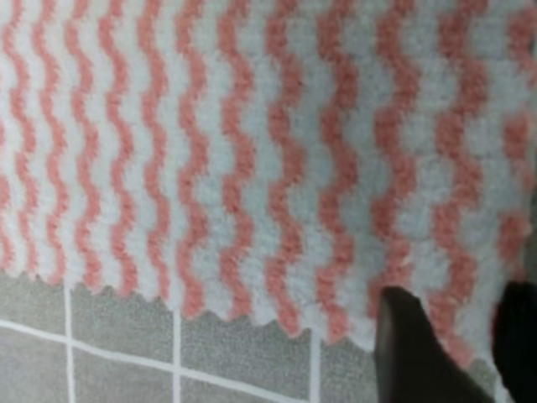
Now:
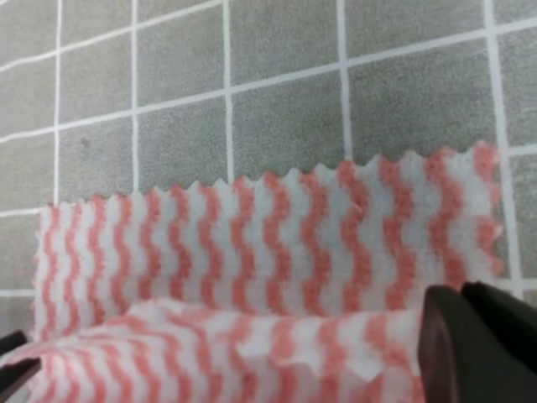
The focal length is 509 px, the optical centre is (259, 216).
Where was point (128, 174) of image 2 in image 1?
out of view
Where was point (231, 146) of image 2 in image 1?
out of view
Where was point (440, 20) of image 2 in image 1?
out of view
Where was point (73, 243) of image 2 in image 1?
out of view
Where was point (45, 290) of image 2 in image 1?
out of view
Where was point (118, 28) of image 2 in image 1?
out of view
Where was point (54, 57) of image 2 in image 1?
out of view
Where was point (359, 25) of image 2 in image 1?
out of view
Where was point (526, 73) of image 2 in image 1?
out of view
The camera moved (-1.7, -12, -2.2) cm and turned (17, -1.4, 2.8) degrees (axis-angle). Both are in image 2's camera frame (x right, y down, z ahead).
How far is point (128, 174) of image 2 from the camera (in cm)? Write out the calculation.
Same point in image 1: out of view, so can't triangulate
Depth by eye: about 22.4 cm
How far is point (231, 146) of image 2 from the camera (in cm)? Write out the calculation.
Same point in image 1: out of view, so can't triangulate
Depth by eye: about 20.1 cm
